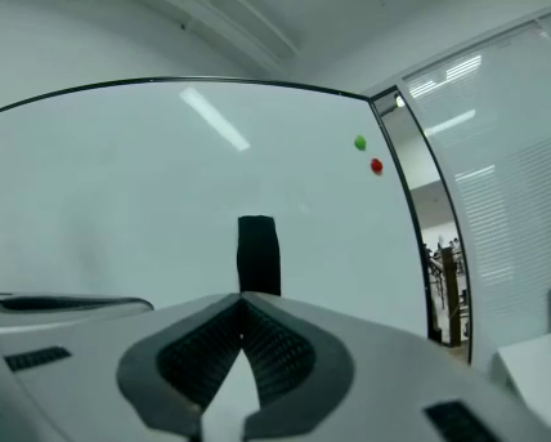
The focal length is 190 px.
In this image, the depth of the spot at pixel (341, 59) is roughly 134 cm.
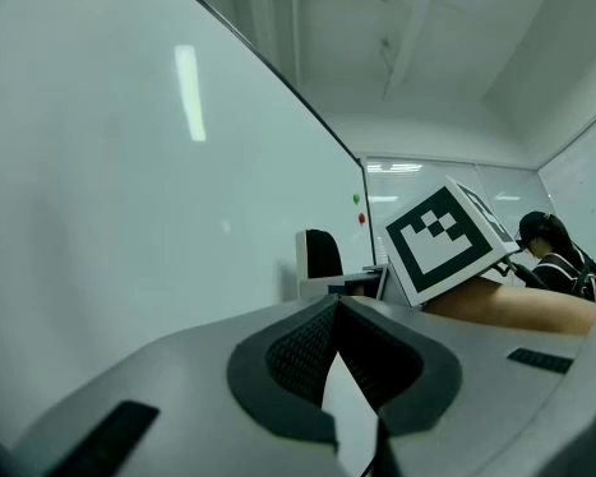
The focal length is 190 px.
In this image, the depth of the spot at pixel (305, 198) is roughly 33 cm.
